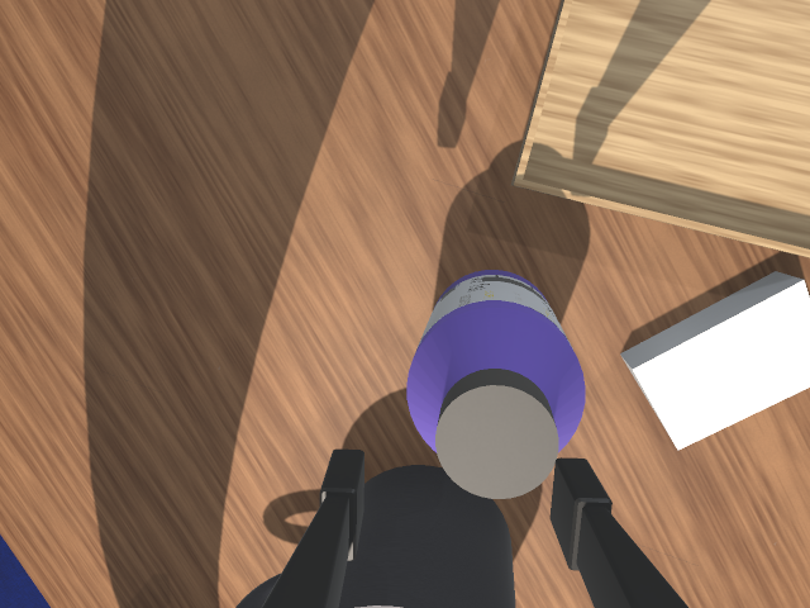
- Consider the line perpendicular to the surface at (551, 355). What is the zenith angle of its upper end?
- 58°
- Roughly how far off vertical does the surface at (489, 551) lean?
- 0°
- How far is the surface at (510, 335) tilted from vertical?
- 32°
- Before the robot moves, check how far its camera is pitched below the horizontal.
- 76°
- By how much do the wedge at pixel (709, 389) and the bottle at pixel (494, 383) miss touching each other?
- 3 centimeters
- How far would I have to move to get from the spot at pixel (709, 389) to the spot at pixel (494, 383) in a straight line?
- 14 centimeters
